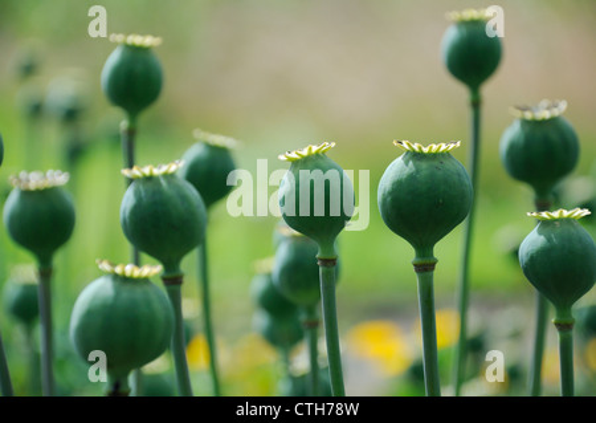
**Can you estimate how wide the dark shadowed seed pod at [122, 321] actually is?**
4.5 cm

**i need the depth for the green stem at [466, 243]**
77.1 cm

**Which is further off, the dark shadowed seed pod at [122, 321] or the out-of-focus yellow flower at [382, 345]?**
the out-of-focus yellow flower

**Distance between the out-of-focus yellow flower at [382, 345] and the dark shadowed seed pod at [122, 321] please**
74.7 cm

